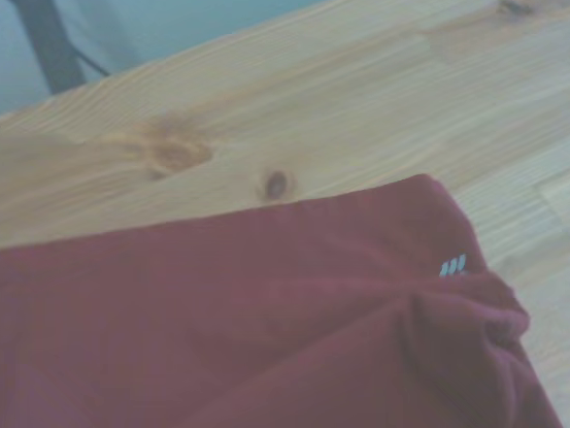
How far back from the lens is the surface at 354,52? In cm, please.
38.8 cm.
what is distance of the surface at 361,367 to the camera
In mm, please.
271 mm.
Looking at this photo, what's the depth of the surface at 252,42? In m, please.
0.397 m.
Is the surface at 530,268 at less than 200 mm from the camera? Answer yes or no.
No.
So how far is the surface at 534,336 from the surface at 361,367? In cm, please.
8.3 cm.
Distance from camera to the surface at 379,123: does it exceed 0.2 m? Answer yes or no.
Yes.
